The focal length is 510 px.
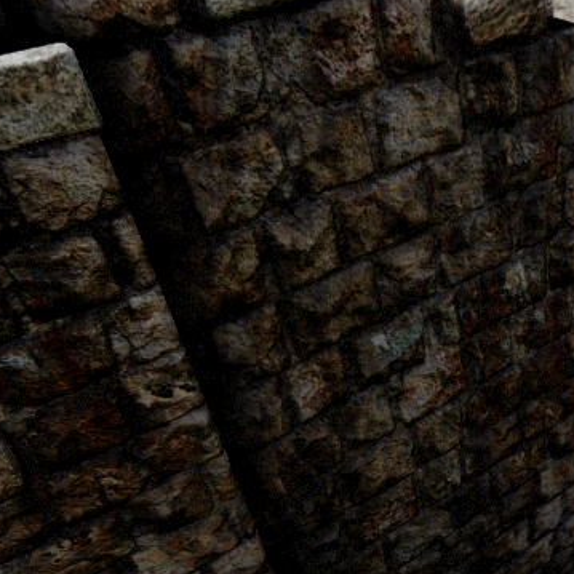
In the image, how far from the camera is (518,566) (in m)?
5.15

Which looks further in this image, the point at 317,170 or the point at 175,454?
the point at 317,170

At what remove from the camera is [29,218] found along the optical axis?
1.95m

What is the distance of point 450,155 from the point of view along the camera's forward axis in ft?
10.3

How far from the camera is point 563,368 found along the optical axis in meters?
4.37

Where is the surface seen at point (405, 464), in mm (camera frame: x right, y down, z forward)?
(921, 1374, 3901)

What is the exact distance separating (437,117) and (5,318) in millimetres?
2490

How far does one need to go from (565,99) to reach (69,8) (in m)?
3.04

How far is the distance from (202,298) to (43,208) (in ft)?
3.25

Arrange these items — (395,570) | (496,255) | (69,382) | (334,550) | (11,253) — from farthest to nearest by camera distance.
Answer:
(395,570), (334,550), (496,255), (69,382), (11,253)

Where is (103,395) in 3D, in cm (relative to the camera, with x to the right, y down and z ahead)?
(-81, 48, 229)

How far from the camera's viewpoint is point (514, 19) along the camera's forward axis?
294cm

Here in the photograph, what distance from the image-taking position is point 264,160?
8.75ft

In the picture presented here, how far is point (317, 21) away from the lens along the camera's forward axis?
2.55 meters

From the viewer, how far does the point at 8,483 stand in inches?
87.5

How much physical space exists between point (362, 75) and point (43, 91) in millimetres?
1610

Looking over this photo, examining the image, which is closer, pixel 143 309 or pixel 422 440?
pixel 143 309

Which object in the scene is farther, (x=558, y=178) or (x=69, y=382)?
(x=558, y=178)

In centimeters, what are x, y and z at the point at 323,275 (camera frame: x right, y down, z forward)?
(22, -6, 304)

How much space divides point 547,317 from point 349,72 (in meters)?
2.63

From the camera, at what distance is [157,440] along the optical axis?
2.47m

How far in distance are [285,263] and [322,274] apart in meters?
0.26

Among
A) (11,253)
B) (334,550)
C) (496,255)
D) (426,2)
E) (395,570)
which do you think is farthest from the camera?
(395,570)
